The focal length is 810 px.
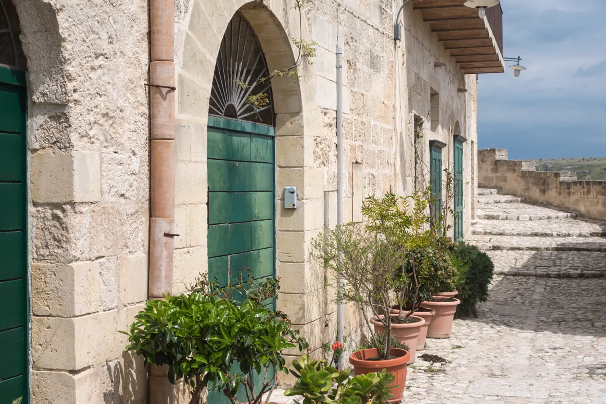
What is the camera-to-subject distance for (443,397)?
649 cm

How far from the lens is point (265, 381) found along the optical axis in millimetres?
5145

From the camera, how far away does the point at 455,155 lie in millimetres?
14458

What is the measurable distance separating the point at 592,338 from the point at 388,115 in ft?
10.8

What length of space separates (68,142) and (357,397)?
1767mm

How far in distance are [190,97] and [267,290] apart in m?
1.29

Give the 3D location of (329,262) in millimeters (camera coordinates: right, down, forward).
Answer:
(222, 508, 6807)

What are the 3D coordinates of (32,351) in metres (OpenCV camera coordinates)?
(-1.21, 0.67, 3.56)

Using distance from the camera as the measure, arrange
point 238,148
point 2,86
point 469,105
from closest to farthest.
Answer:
point 2,86, point 238,148, point 469,105

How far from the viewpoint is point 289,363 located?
6.40 metres

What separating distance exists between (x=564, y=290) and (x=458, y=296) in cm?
266

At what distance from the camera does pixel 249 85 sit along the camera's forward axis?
614cm

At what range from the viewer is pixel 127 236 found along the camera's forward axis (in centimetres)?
388

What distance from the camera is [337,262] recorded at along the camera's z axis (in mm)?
6727

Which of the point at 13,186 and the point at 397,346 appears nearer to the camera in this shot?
the point at 13,186

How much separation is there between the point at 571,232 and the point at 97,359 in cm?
1467

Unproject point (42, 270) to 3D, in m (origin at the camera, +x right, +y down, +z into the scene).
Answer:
(-1.16, 0.30, 3.54)

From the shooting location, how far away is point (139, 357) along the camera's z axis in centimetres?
400

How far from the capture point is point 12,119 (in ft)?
11.4

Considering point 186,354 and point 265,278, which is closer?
point 186,354

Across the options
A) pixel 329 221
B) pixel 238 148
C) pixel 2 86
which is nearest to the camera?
pixel 2 86

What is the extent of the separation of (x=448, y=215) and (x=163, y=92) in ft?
30.8

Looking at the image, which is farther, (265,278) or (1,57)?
(265,278)
